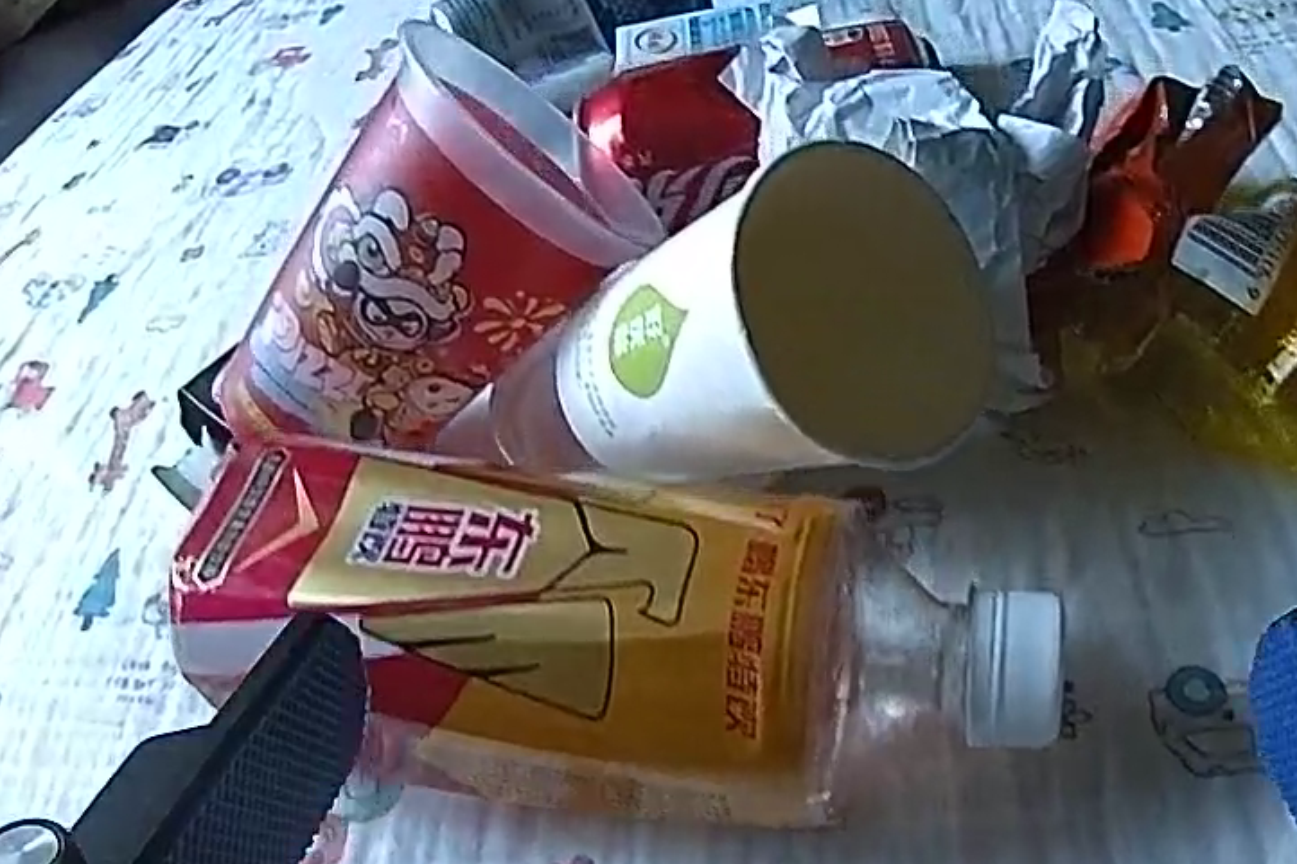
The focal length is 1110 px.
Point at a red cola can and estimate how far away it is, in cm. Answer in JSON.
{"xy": [676, 132], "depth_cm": 32.7}
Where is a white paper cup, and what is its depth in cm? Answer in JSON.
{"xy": [805, 326], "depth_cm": 20.8}
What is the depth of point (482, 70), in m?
0.268
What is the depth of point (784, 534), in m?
0.193
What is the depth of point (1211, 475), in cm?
26.5
